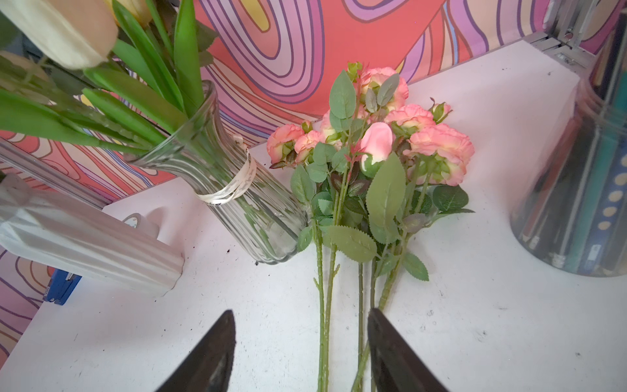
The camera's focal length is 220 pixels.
To drag the white vase away from the green leaf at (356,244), should I pull it rightward in the picture?
No
Turned a quarter turn counterclockwise, would the white vase sit above the green leaf in the picture?
No
